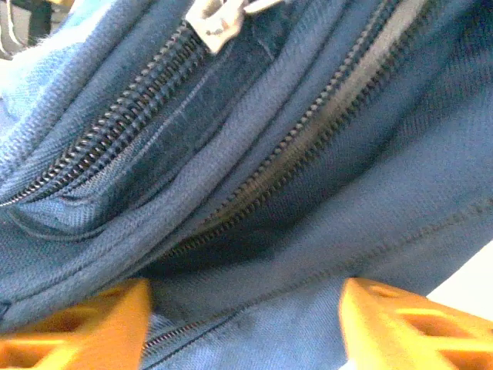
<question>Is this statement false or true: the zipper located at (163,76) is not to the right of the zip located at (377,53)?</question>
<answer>true</answer>
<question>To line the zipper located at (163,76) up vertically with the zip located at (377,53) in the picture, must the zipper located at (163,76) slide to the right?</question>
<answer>yes</answer>
